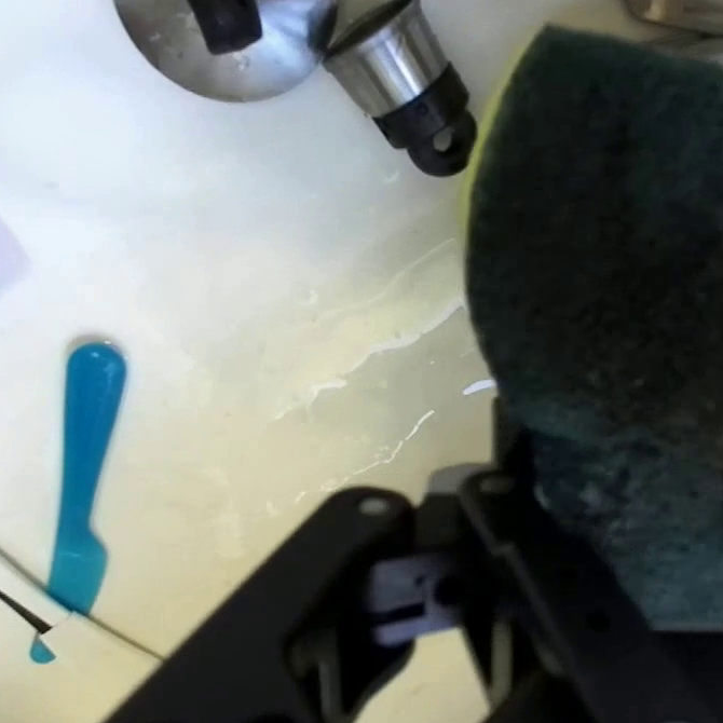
* **the sponge at (667, 233) depth estimate (cm):** 12.0
* **distance camera to the black knob at (223, 15) (cm):** 24.2
* **the small metal cup at (397, 72) grip opening (cm):** 3.6
* **the blue knife at (92, 471) distance from lens (cm):** 34.7
